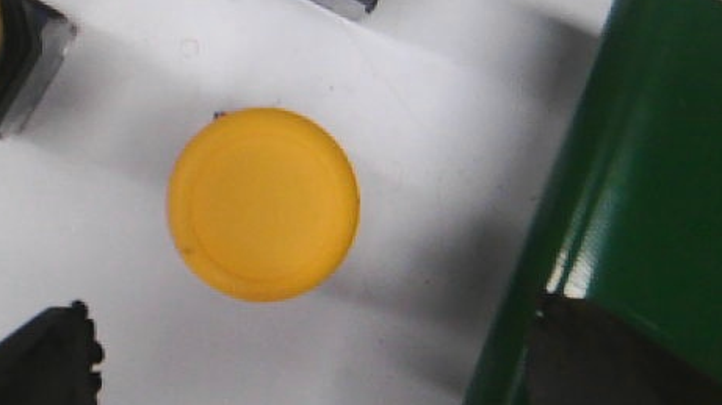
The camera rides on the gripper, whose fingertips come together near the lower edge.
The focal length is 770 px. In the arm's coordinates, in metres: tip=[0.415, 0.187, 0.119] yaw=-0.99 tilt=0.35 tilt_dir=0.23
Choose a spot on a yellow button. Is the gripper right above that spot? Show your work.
Yellow button: at (263, 194)
Going straight down, the gripper lands at: (253, 277)
Error right in the image ≈ -0.005 m
Error up in the image ≈ 0.029 m
Image right, in the arm's axes = (cos(yaw), sin(yaw)) = (cos(-0.99), sin(-0.99)) = (0.549, -0.836)
Image up, in the arm's axes = (-sin(yaw), cos(yaw)) = (0.836, 0.549)
Move = error right × image right + error up × image up = -0.005 × (0.549, -0.836) + 0.029 × (0.836, 0.549) = (0.021, 0.020) m
Target = tip + move = (0.415, 0.187) + (0.021, 0.020) = (0.436, 0.207) m
Distance to move = √(0.021² + 0.020²) = 0.029 m
Lined up (within 0.02 m)? 0.029 ≥ 0.02, so no
